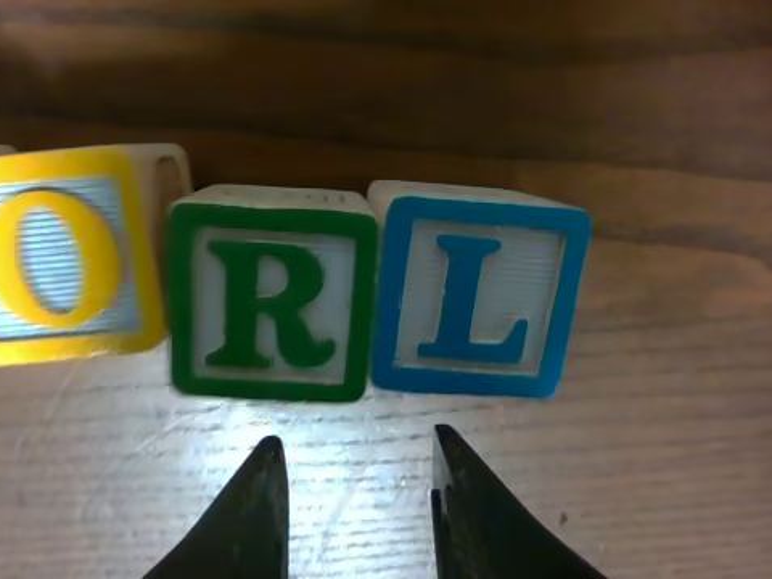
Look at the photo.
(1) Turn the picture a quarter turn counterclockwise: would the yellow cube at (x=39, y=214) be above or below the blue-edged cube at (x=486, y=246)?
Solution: Below.
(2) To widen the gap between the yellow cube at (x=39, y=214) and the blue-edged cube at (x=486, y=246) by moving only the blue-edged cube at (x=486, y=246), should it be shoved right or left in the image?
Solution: Right.
